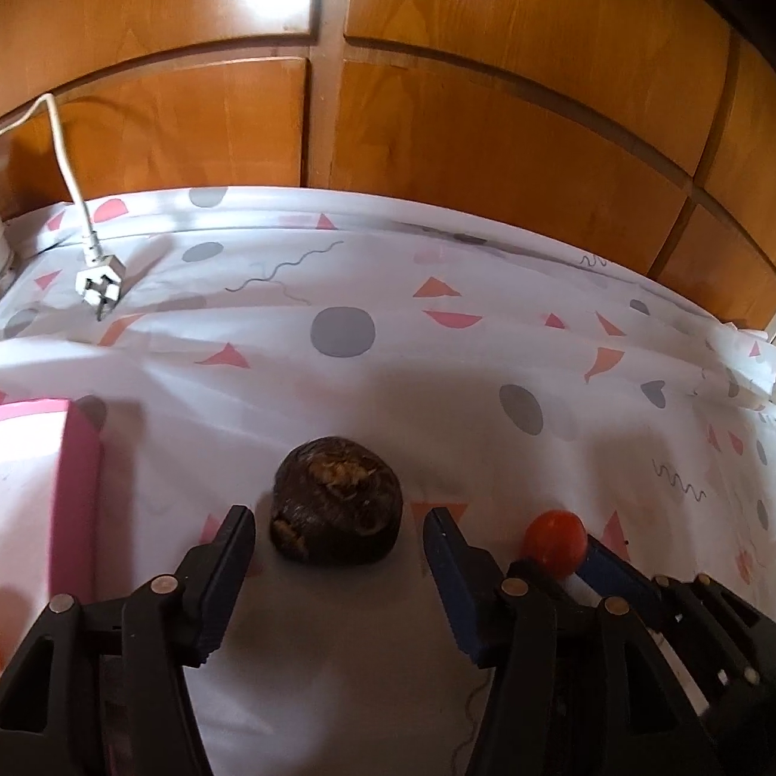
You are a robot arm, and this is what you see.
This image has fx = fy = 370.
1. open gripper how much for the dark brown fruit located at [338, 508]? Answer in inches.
Roughly 1.7in.
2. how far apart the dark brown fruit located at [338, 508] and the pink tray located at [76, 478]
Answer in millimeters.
Roughly 93mm.
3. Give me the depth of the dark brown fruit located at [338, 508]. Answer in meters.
Roughly 0.112m.
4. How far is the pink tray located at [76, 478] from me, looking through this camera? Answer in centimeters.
Roughly 10.4cm.
